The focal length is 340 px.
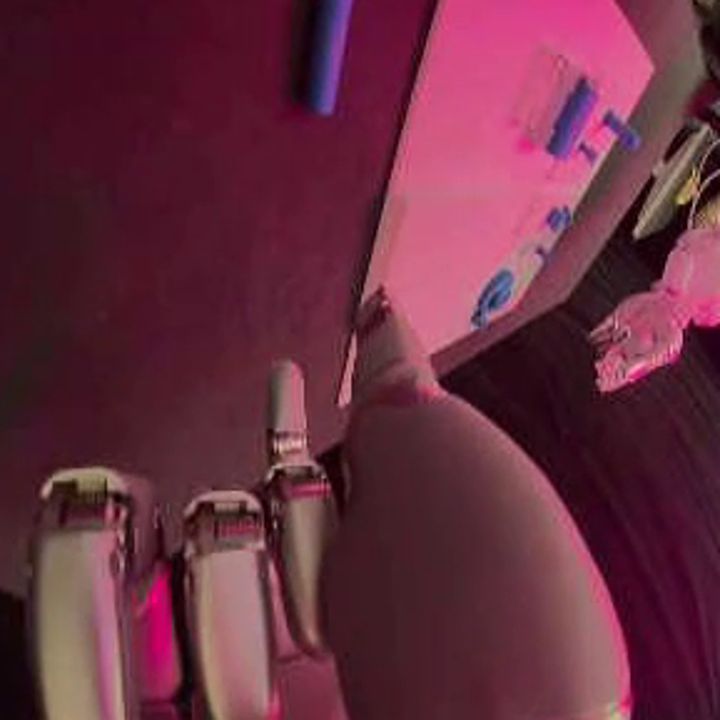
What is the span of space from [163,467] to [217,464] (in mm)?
62

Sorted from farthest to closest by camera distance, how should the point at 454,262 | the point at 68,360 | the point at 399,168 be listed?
the point at 454,262
the point at 399,168
the point at 68,360

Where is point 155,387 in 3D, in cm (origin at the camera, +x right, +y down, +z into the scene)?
(-13.2, 0.9, 19.3)

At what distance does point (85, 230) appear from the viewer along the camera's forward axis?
0.117 meters

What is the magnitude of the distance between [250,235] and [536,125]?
9.07 inches

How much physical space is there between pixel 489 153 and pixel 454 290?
0.145 meters

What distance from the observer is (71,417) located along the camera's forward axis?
0.156 metres

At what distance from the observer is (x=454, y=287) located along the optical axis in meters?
0.369

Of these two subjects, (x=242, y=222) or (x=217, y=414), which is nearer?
(x=242, y=222)

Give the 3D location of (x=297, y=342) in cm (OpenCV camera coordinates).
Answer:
(-4.9, -1.2, 26.4)

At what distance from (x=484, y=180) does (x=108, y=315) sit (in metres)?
0.283

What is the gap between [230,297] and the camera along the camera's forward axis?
19.6cm

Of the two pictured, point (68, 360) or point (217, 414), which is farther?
point (217, 414)

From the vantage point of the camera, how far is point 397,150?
0.660 ft

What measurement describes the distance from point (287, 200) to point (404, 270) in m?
0.134

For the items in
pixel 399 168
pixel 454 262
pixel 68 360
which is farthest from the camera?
pixel 454 262

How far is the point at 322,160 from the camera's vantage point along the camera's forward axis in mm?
177

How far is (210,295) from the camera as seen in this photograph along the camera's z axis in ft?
0.607

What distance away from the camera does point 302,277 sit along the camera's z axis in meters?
0.225

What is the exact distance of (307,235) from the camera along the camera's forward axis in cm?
20.5

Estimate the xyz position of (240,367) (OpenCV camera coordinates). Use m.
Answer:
(-0.088, 0.002, 0.238)

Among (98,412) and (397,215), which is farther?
(397,215)

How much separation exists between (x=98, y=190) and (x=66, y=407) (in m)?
0.106
